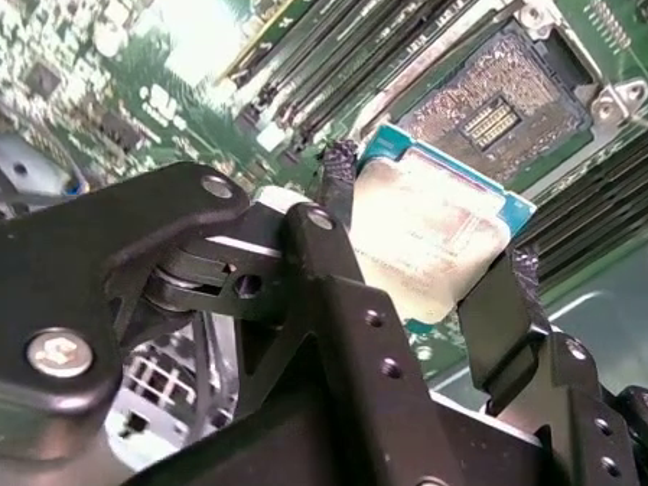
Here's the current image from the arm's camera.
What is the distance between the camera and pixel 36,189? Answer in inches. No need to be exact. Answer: Depth: 11 in.
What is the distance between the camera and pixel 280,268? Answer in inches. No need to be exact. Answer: Depth: 4 in.
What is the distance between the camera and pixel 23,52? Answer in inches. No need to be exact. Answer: Depth: 9 in.
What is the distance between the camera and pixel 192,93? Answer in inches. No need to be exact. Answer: Depth: 9 in.
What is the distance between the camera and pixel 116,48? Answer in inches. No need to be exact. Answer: Depth: 9 in.
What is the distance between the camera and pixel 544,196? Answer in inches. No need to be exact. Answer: Depth: 9 in.
